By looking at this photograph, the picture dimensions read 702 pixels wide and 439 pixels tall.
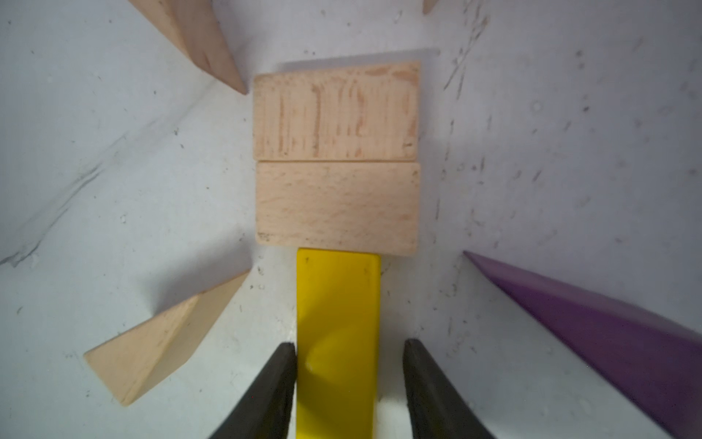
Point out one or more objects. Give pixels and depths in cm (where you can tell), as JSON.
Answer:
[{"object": "purple wedge", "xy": [607, 334]}, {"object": "yellow stem", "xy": [338, 304], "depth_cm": 9.1}]

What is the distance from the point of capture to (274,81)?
3.60 inches

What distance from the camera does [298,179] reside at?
9.3 cm

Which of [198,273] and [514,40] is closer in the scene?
[514,40]

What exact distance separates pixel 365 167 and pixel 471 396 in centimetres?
9.5

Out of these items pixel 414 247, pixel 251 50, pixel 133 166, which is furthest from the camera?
pixel 133 166

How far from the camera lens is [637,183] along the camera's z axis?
0.08 m

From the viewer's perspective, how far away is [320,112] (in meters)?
0.09

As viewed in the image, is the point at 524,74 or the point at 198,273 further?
the point at 198,273

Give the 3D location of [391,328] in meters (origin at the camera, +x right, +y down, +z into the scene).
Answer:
(0.019, 0.045, 0.105)

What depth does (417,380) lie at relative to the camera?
0.258ft

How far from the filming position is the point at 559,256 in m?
0.09

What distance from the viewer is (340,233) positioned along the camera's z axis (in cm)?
8.9

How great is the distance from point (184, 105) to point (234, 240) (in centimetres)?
6.5

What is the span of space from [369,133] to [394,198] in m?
0.02

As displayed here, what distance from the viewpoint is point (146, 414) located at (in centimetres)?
13.9

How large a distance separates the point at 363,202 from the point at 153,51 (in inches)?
5.02

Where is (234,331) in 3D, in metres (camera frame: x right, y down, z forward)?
(-0.055, 0.052, 0.120)
